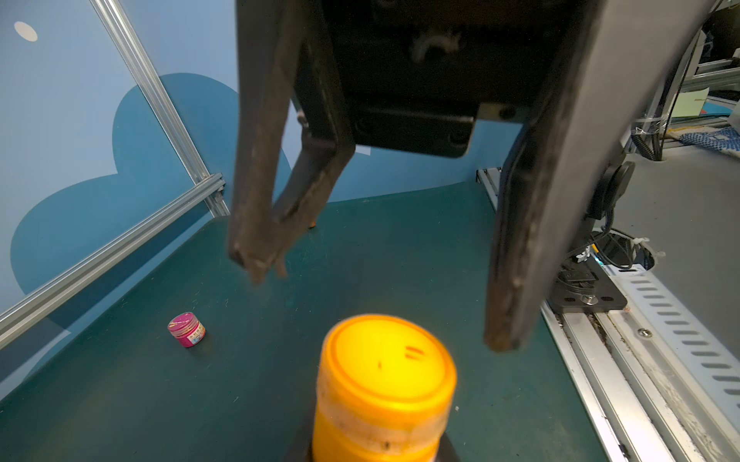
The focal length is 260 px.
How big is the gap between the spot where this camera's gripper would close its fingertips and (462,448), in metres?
0.173

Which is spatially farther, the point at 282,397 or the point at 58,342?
the point at 58,342

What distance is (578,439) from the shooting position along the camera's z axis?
0.204 metres

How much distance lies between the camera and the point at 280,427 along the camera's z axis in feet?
0.819

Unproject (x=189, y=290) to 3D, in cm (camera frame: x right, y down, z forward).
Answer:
(-30.9, 6.4, 45.7)

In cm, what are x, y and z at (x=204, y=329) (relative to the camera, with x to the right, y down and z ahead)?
(-22.3, 10.1, 35.9)

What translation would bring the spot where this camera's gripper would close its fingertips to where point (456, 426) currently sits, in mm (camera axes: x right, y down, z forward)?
(79, 91, 130)

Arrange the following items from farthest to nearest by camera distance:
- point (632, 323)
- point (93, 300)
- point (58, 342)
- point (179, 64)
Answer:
1. point (179, 64)
2. point (93, 300)
3. point (58, 342)
4. point (632, 323)

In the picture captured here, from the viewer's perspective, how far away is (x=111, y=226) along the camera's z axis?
493 millimetres

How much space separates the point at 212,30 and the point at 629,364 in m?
0.782

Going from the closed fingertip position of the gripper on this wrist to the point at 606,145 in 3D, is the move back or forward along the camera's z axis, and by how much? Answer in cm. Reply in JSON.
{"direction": "back", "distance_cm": 4.2}

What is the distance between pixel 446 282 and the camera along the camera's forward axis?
1.159 feet

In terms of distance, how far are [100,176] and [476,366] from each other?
684 millimetres

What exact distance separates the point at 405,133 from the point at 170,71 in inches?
27.46

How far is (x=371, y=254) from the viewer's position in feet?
1.418

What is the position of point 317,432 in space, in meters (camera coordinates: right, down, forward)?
(-0.012, 0.043, 0.066)

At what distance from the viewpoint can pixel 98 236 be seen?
0.473 meters

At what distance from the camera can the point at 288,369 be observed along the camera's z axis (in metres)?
0.296

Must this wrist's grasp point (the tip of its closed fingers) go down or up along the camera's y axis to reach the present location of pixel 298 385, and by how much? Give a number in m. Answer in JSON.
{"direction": "down", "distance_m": 0.084}

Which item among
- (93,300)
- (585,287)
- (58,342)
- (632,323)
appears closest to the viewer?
(632,323)

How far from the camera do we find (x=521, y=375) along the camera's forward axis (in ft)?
0.814

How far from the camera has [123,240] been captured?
47.7cm

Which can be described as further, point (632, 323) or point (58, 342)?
point (58, 342)

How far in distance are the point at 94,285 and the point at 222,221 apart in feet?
0.875

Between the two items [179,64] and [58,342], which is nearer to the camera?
[58,342]

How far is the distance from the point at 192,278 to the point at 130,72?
0.421 metres

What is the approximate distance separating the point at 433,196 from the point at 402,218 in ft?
0.335
